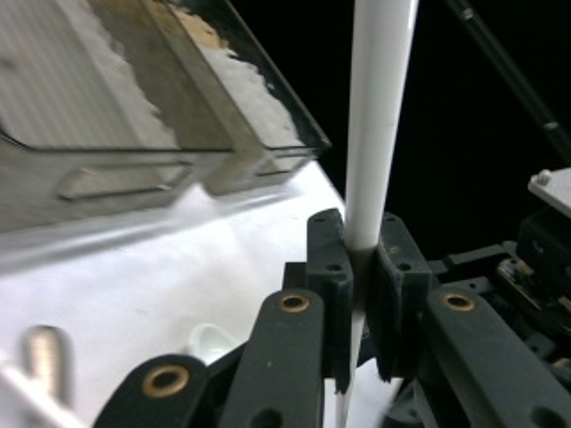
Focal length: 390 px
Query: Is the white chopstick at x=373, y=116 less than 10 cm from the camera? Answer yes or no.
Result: Yes.
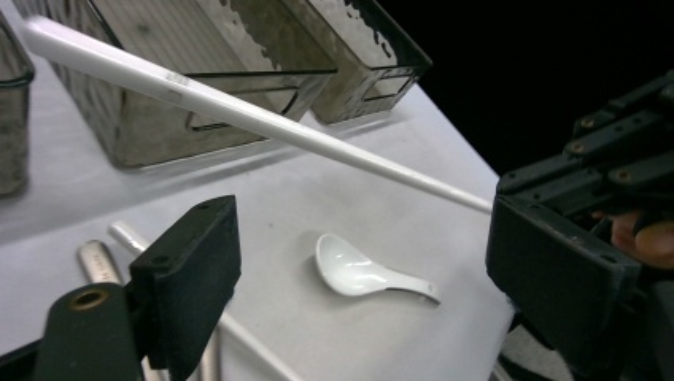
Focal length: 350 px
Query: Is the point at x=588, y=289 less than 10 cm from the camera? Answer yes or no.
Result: Yes.
